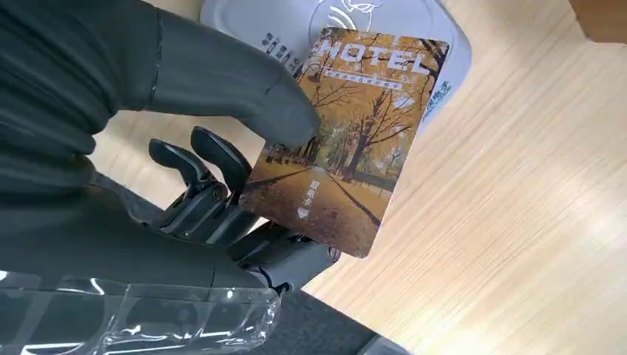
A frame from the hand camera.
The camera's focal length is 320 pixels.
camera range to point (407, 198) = 0.219 m
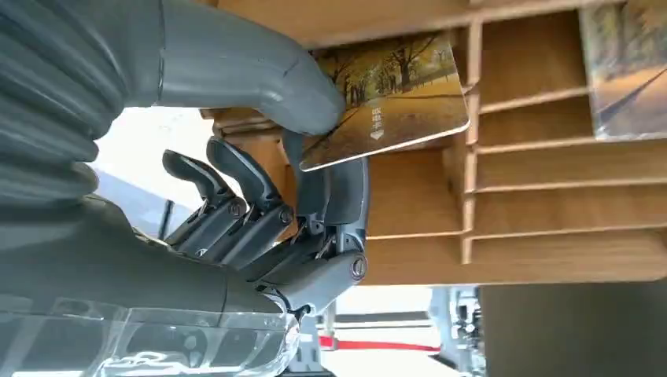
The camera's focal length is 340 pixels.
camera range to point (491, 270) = 0.166 m
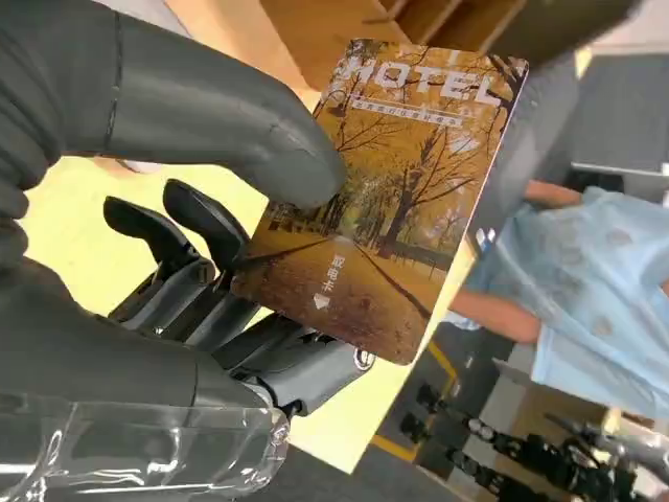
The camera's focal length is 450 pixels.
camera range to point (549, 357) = 0.862 m
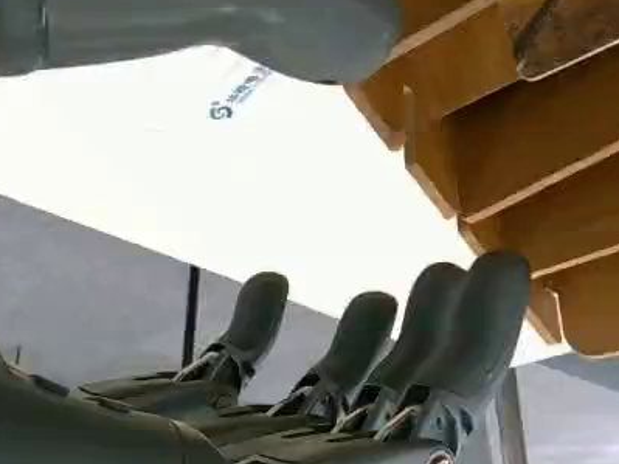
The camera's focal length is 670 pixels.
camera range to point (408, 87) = 0.185 m
